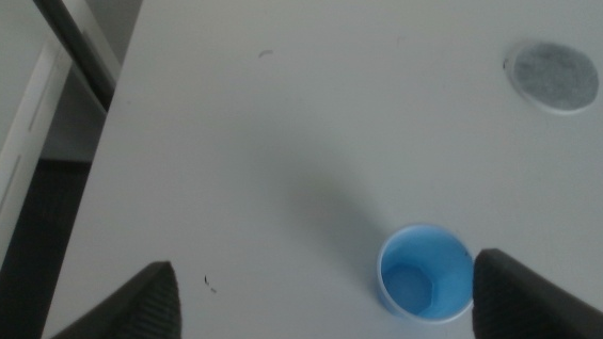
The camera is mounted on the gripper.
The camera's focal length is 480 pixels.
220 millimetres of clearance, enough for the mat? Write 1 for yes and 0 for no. 1
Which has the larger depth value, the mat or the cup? The mat.
